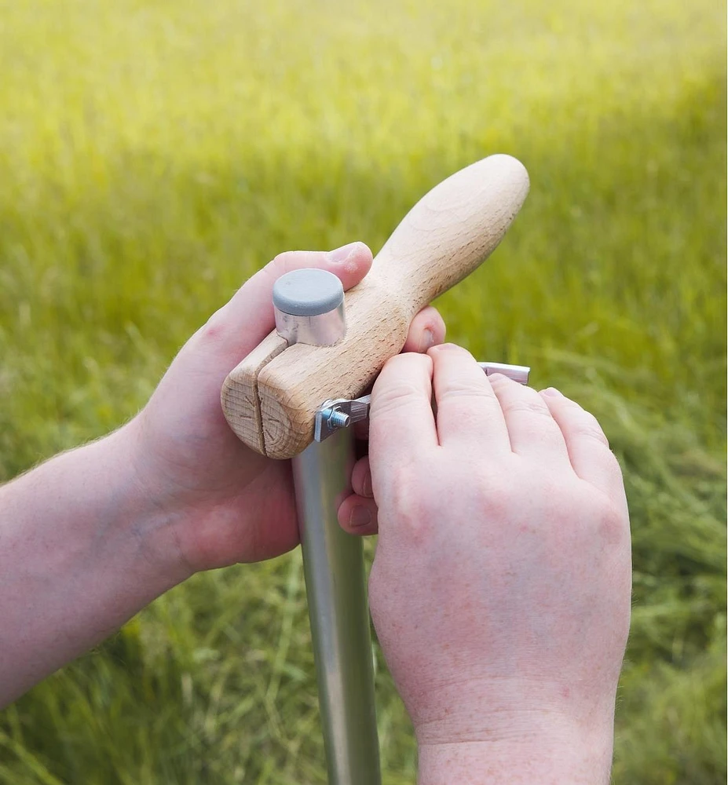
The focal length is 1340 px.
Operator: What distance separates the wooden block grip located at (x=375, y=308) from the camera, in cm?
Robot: 57.1 centimeters from the camera.
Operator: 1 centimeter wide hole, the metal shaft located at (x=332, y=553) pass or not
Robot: No.
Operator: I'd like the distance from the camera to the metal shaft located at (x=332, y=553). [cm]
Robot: 58.5 centimeters or so.
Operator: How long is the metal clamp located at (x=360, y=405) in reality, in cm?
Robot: It measures roughly 8.7 centimeters.
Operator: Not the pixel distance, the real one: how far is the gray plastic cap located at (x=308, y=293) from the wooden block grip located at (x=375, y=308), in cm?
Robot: Straight line: 5.1 centimeters.
